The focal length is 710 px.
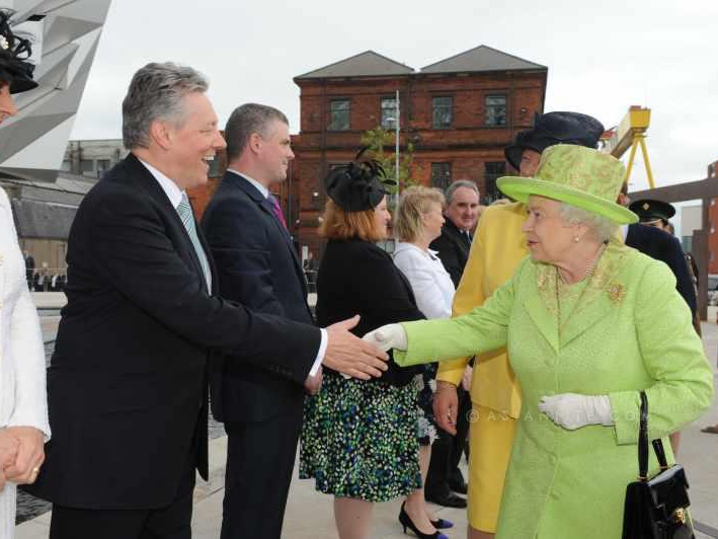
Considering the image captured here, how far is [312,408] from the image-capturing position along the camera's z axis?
11.3 feet

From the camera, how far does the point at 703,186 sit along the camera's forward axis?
16.4 m

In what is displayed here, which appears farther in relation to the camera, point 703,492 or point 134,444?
point 703,492

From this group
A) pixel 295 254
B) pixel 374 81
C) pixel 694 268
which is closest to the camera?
pixel 295 254

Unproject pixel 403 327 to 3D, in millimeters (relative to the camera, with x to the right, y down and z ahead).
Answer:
(164, 214, 2619)

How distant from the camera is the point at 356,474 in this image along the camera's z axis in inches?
131

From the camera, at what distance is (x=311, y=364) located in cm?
241

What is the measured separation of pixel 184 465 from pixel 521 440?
3.66ft

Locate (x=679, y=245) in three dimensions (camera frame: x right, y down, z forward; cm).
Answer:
(174, -13, 387)

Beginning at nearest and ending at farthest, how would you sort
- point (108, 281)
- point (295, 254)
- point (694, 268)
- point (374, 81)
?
point (108, 281)
point (295, 254)
point (694, 268)
point (374, 81)

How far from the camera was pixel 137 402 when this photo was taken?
207 cm

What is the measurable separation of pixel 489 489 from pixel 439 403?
0.47 m

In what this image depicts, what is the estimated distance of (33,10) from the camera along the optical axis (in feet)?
53.1

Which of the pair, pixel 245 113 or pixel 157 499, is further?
pixel 245 113

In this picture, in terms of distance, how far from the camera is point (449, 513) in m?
4.44

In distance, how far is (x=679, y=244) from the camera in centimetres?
388

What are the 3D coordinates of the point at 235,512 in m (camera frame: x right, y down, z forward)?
(-0.49, 0.95, 2.80)

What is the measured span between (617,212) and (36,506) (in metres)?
3.89

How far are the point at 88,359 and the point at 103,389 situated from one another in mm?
98

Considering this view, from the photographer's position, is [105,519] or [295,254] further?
[295,254]

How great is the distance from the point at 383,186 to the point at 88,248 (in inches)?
71.3

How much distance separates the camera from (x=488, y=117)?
1592 inches

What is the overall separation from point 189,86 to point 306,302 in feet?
3.49
